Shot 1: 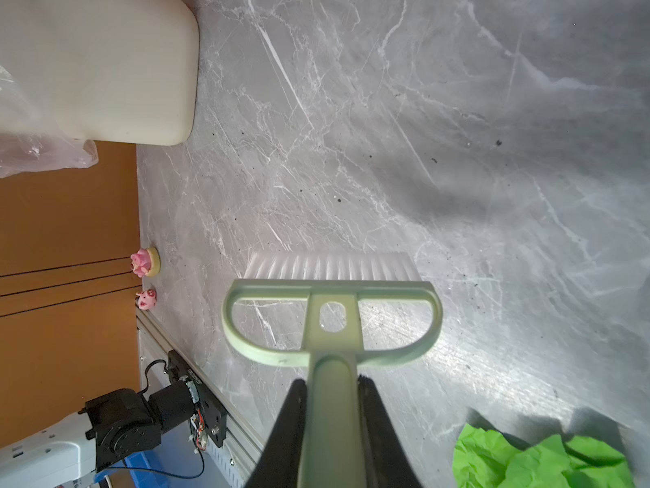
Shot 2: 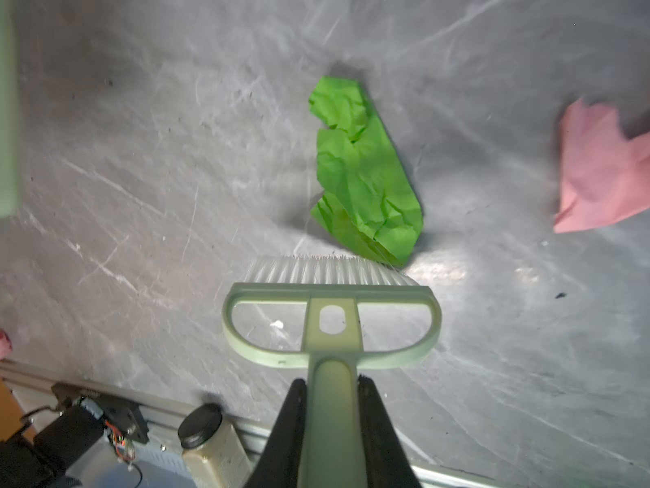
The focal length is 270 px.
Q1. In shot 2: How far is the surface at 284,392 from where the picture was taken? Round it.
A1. about 27 centimetres

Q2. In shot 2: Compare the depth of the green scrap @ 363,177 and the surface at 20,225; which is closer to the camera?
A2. the green scrap @ 363,177

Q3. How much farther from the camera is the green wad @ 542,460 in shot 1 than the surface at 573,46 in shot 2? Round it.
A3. 5 centimetres

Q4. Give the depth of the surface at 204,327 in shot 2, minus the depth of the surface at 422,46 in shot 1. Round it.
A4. 10 centimetres

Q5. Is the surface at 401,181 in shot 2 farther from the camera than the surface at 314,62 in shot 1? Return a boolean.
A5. false

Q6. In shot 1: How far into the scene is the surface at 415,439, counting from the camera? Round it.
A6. about 23 centimetres

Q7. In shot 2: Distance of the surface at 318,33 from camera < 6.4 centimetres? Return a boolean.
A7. false

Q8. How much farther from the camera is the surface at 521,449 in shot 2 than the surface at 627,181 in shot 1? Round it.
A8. 7 centimetres

